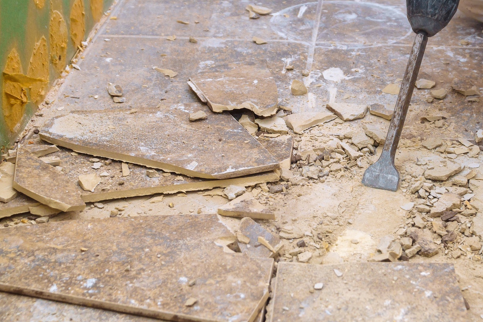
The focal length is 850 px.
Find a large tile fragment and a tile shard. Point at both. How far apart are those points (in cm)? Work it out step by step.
Large tile fragment: at (114, 185), depth ~ 112.3 cm
Tile shard: at (163, 141), depth ~ 118.8 cm
Offset across the image ~ 7.7 cm
Depth offset = 118.8 - 112.3 = 6.5 cm
Distance = sqrt(offset across the image**2 + depth offset**2) = sqrt(7.7**2 + 6.5**2) = 10.1 cm
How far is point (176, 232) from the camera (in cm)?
103.5
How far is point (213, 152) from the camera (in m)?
1.172
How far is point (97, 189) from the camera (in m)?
1.112
